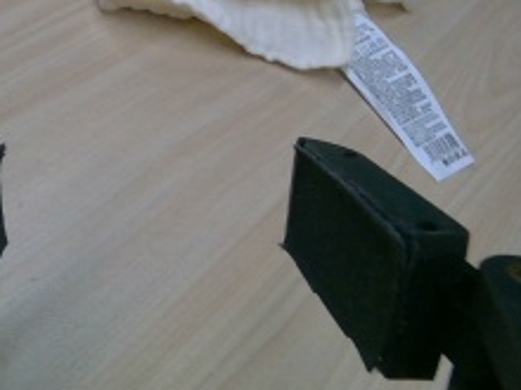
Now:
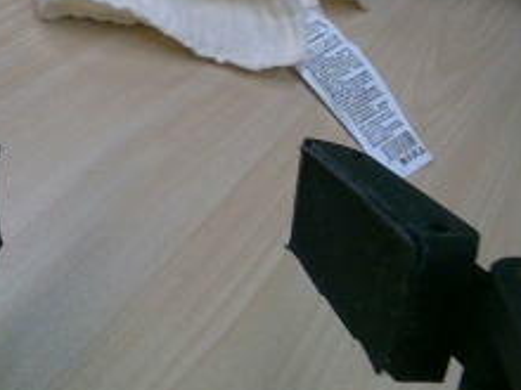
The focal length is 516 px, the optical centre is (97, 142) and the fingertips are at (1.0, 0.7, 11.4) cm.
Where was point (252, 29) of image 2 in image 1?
[300, 30]
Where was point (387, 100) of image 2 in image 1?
[430, 102]
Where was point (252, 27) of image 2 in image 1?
[300, 28]
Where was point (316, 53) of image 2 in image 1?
[361, 55]
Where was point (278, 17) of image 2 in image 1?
[326, 20]
